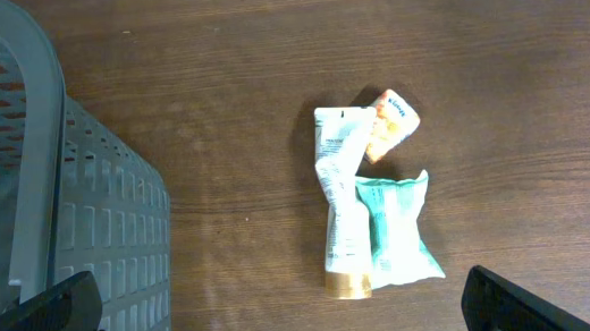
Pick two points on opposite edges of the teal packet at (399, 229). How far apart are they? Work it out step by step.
Real span ~ 10.6 cm
Endpoints: (392, 180), (408, 282)
Span in pixels = sqrt((408 - 392)**2 + (282 - 180)**2) = 103 px
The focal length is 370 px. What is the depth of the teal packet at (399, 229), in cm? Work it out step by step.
Distance from the camera = focal length * real span / span in pixels = 370 * 10.6 / 103 = 38.1 cm
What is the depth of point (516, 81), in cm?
44.4
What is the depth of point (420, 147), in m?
0.438
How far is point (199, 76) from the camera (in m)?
0.482
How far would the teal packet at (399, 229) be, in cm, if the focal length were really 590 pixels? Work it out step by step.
Distance from the camera = focal length * real span / span in pixels = 590 * 10.6 / 103 = 60.7 cm
